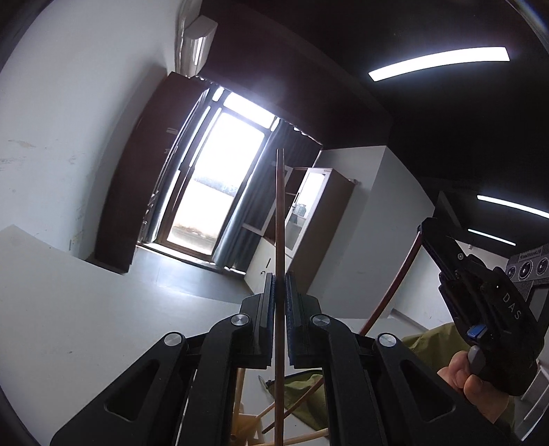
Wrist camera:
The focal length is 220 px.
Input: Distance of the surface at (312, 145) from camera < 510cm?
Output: Yes.
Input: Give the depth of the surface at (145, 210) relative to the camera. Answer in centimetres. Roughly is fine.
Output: Roughly 168cm.
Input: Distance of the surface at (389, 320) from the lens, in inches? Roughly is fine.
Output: Roughly 50in.
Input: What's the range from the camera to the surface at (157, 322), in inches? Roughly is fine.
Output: Roughly 18in.
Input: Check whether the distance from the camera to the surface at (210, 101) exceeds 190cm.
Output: Yes.
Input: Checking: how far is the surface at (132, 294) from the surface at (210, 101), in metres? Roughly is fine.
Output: Roughly 2.88m.
